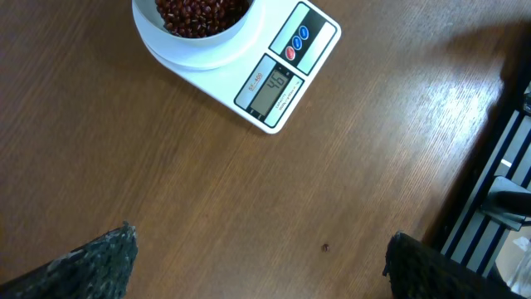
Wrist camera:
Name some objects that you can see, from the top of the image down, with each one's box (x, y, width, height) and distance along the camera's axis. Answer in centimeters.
1. white digital kitchen scale: [133, 0, 208, 134], 30.6 cm
2. white bowl: [132, 0, 133, 71], 28.5 cm

